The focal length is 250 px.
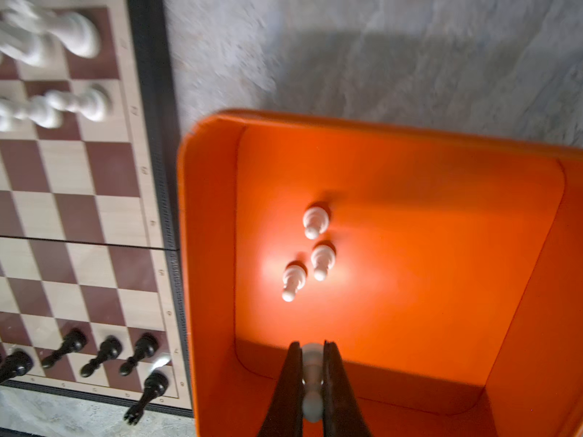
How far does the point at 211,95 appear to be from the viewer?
14.7 cm

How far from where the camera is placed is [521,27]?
0.11m

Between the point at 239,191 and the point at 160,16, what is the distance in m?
0.10

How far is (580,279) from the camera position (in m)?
0.11

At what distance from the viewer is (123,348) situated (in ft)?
0.67

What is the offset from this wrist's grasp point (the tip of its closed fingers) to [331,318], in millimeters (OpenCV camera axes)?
(22, 17, 78)

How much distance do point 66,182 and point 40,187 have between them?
2.1 centimetres

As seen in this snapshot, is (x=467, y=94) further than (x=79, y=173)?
No

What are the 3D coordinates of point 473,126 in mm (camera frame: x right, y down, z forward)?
(97, -46, 123)

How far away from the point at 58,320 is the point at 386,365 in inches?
9.91

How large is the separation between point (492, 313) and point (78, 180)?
27.2cm

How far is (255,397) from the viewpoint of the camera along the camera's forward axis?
0.19 meters

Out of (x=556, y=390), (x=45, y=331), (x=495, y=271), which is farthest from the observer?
(x=45, y=331)

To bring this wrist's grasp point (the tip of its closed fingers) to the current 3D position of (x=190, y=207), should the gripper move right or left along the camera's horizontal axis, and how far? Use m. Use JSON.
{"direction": "left", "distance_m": 0.050}

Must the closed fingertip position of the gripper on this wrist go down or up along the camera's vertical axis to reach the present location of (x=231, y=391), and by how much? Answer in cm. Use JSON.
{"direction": "down", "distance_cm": 6.5}

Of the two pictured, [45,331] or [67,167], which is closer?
[67,167]

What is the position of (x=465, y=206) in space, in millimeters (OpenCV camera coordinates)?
(99, -6, 132)

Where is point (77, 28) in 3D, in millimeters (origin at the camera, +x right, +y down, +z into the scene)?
(-106, -88, 130)

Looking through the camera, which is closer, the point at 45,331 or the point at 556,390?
the point at 556,390

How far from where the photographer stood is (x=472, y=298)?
0.484 ft

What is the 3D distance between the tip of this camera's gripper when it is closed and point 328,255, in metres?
0.06

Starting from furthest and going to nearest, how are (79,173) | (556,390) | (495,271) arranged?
1. (79,173)
2. (495,271)
3. (556,390)

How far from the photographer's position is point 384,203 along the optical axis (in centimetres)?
14.1

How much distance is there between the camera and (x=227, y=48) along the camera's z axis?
138 millimetres

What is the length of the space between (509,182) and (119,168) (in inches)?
8.77

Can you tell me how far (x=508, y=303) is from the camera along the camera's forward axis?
0.470 feet

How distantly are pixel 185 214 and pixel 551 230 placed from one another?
0.19 meters
